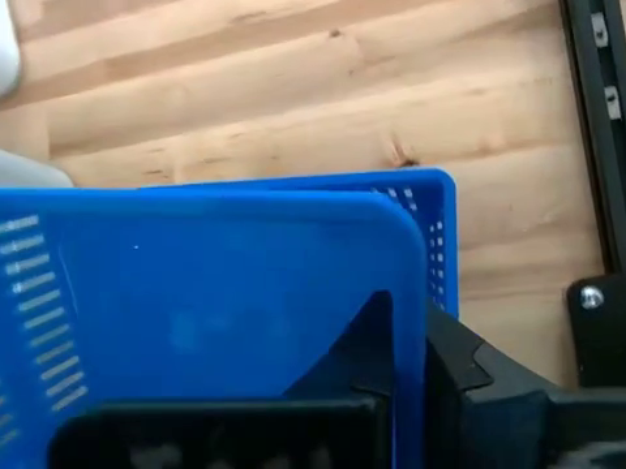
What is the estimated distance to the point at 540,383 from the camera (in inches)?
2.31

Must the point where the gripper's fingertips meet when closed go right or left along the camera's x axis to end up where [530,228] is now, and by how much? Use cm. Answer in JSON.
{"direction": "right", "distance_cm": 9.2}

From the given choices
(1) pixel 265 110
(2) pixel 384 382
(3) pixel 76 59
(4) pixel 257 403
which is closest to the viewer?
(4) pixel 257 403

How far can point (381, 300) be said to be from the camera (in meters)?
0.096

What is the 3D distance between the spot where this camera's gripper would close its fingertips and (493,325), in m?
0.133

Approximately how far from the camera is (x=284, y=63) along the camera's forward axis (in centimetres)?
25.7

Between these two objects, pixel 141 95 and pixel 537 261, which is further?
pixel 141 95

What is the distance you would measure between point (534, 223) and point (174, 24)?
25.3 centimetres

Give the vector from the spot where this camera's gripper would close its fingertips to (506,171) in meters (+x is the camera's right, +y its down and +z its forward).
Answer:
(0.081, -0.052, 0.107)

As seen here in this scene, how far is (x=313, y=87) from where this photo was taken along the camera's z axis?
0.821ft

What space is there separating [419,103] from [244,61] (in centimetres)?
11.2

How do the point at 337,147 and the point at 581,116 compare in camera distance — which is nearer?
the point at 581,116

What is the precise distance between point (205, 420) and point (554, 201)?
0.219m

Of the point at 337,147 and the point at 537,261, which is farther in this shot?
the point at 337,147

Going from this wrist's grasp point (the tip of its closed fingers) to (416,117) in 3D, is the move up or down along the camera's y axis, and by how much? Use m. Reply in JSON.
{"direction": "up", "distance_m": 0.084}

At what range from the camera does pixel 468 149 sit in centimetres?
22.1

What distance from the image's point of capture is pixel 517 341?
8.26 inches

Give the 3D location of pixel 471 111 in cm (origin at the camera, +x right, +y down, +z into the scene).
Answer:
(8.6, -6.7, 22.1)

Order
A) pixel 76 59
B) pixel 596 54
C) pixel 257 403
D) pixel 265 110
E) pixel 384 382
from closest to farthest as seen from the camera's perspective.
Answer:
1. pixel 257 403
2. pixel 384 382
3. pixel 596 54
4. pixel 265 110
5. pixel 76 59

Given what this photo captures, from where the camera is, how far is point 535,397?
0.133ft

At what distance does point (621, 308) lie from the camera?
0.173 metres

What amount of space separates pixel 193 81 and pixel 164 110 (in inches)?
1.04

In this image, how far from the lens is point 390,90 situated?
23.6cm

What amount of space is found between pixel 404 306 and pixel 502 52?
0.201 meters

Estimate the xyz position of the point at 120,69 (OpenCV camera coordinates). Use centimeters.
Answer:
(-12.7, -11.0, 29.4)

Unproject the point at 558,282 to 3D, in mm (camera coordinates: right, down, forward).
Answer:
(126, 24, 204)

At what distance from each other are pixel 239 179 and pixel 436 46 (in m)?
0.137
